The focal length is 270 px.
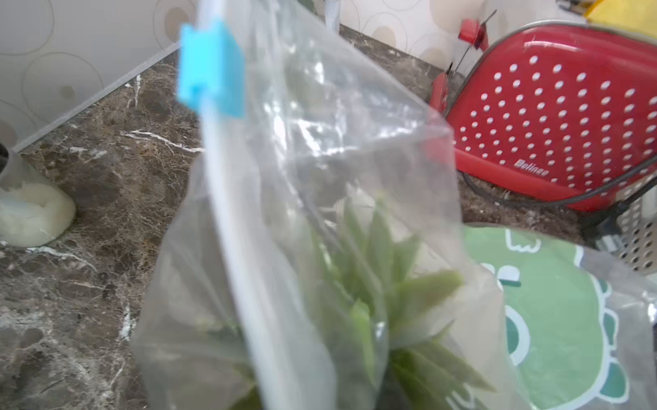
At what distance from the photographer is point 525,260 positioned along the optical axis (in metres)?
0.219

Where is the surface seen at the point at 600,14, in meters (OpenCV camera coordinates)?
(0.271, -0.177, 0.268)

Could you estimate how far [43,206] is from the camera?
10.93 inches

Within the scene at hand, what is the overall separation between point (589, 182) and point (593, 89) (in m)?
0.136

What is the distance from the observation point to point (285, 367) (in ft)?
0.186

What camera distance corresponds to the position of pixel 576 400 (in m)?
0.186

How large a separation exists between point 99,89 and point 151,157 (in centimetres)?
21.8

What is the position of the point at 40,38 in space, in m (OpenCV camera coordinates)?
(-0.386, -0.210, 0.374)

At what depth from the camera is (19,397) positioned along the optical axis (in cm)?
23.0

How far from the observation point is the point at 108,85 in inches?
18.67

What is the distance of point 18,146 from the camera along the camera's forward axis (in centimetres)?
39.9

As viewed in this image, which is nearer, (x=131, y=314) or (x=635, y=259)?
(x=131, y=314)

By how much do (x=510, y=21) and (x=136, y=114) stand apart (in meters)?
0.485

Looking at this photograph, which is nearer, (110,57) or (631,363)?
(631,363)

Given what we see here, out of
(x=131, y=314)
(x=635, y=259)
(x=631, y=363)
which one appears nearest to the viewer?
(x=631, y=363)

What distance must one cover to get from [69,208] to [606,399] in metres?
0.516

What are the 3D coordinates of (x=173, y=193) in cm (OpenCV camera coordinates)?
(-19.2, -1.3, 33.9)

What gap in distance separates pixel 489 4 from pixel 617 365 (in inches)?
14.84

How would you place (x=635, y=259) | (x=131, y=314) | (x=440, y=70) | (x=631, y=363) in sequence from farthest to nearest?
(x=440, y=70) → (x=635, y=259) → (x=131, y=314) → (x=631, y=363)

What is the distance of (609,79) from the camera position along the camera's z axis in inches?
10.19

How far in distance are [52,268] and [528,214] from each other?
58.3 centimetres

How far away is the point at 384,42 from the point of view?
1.950 ft

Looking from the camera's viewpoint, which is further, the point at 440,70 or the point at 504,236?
the point at 440,70
